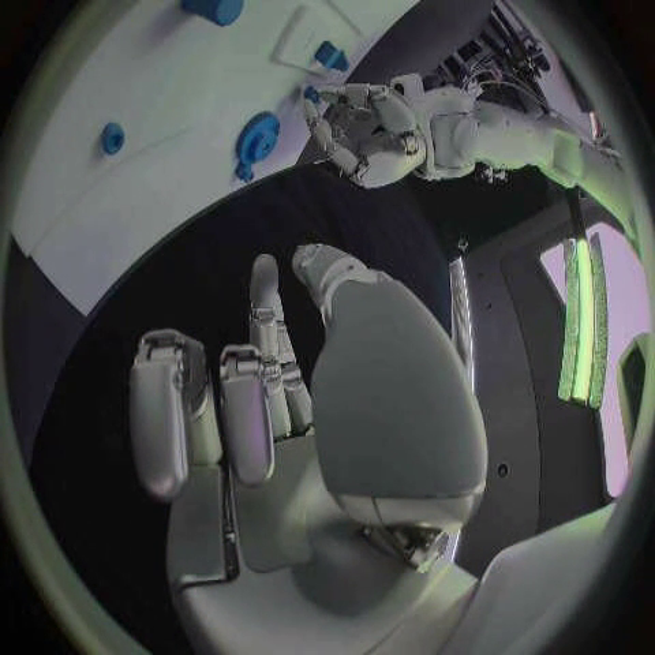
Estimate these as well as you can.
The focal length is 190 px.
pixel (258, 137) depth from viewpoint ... 16.4 centimeters
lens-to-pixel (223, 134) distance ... 13.1 centimeters
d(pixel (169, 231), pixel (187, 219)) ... 2.7 centimeters
